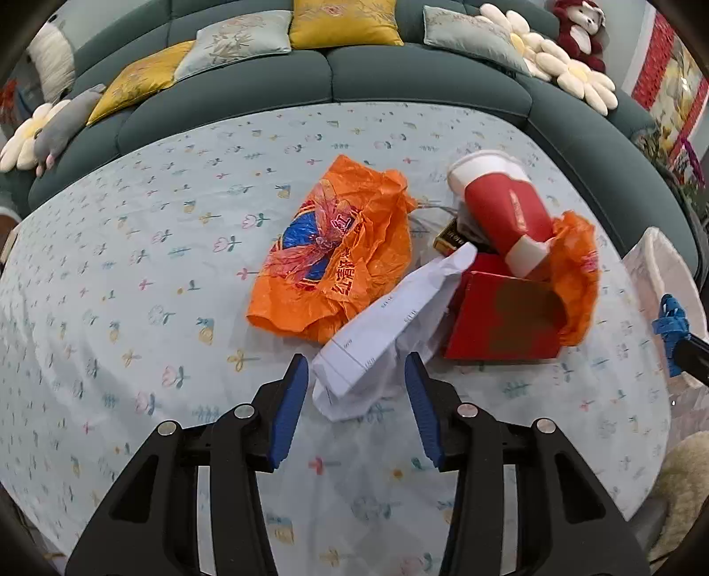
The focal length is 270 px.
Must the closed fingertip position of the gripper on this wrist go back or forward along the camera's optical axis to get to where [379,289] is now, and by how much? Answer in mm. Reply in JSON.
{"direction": "forward", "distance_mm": 35}

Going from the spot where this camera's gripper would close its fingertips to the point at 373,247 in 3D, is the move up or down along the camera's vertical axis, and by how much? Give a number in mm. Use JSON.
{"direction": "up", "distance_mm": 62}

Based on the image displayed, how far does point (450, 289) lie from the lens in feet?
0.44

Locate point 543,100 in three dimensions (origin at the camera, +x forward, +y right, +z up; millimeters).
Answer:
(614, 665, 662)

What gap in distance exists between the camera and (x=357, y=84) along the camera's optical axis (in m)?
0.59

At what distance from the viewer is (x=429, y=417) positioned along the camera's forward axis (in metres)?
0.08

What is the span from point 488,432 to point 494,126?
418 mm

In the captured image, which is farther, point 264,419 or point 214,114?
point 214,114

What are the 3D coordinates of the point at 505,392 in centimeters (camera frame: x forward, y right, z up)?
(14.6, 9.6, -6.7)

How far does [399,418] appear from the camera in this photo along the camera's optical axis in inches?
5.52

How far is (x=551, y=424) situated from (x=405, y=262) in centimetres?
13.4

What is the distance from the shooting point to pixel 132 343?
0.15m

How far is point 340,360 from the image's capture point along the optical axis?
11.7 cm

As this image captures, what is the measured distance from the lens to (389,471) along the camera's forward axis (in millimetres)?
124

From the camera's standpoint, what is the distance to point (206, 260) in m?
0.19

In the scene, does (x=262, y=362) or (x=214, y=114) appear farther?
(x=214, y=114)

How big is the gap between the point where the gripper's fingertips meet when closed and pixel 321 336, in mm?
29

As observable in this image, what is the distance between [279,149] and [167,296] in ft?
0.63

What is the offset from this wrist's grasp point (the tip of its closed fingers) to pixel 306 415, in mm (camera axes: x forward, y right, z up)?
(9, -27, -36)

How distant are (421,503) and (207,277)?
0.676ft

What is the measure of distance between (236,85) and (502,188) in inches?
29.91

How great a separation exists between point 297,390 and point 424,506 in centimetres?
10.4

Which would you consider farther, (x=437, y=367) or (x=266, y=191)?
(x=266, y=191)

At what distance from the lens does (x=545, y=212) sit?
0.504 ft

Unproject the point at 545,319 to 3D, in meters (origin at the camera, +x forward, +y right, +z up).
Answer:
(0.133, 0.113, -0.019)

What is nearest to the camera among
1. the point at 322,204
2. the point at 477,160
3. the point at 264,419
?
the point at 264,419

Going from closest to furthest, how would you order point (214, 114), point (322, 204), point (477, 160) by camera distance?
point (477, 160) → point (322, 204) → point (214, 114)
